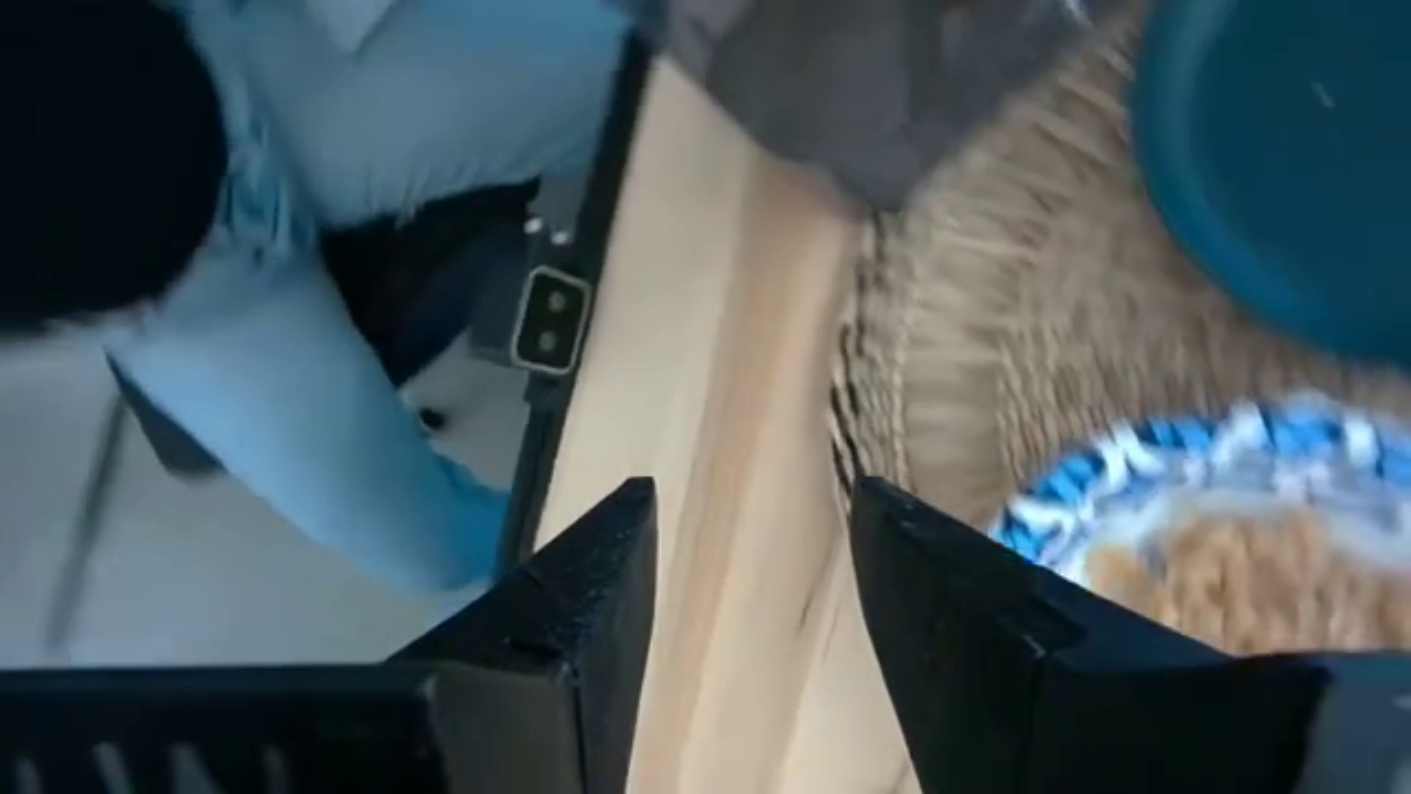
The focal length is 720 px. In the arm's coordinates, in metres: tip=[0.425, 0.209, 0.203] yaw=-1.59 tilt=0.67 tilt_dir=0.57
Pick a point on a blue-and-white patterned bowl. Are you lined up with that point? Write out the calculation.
Blue-and-white patterned bowl: pixel (1301, 451)
Going straight down, the gripper lands at: (929, 530)
Gap right in the image ≈ 0.110 m
Gap up in the image ≈ 0.021 m
Image right, in the arm's axes = (cos(yaw), sin(yaw)) = (cos(-1.59), sin(-1.59)) = (-0.019, -1.000)
Image up, in the arm's axes = (-sin(yaw), cos(yaw)) = (1.000, -0.019)
Move = gap right · image right + gap up · image up = 0.110 · (-0.019, -1.000) + 0.021 · (1.000, -0.019) = (0.019, -0.110) m
New position = tip + move = (0.425, 0.209) + (0.019, -0.110) = (0.444, 0.099) m
Distance to move = √(0.019² + (-0.110)²) = 0.112 m
Lined up (within 0.02 m)? 0.112 ≥ 0.02, so no
